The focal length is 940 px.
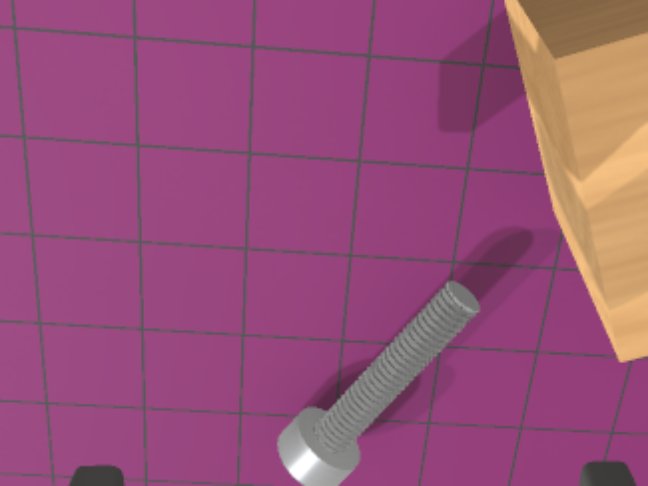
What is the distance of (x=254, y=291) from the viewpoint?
0.134 m

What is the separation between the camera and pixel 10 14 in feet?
0.378

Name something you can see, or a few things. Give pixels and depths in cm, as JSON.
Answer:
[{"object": "bolt", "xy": [329, 435], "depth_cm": 13.7}]

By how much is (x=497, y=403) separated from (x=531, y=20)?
2.75 inches

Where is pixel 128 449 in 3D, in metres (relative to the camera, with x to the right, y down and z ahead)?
(-0.030, 0.032, 0.149)

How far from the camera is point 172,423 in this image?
14.6 centimetres

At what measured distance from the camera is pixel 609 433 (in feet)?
0.479

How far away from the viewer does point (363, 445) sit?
0.485ft

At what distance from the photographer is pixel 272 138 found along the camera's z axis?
123 millimetres

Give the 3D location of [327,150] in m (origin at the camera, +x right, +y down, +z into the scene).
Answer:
(0.001, -0.012, 0.123)

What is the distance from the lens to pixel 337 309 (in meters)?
0.136

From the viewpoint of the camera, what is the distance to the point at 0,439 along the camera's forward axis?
0.148m
